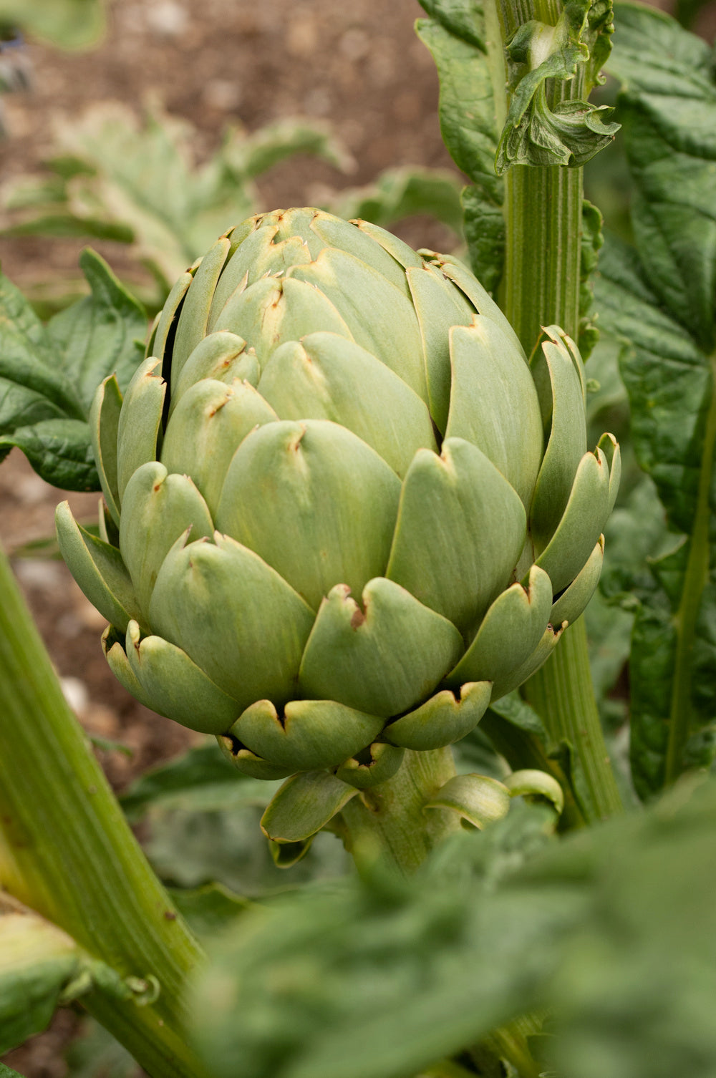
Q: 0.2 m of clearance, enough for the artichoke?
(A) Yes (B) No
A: (A) Yes
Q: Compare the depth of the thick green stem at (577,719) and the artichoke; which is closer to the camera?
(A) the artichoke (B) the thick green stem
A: (A) the artichoke
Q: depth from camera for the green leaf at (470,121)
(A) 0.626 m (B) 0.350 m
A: (B) 0.350 m
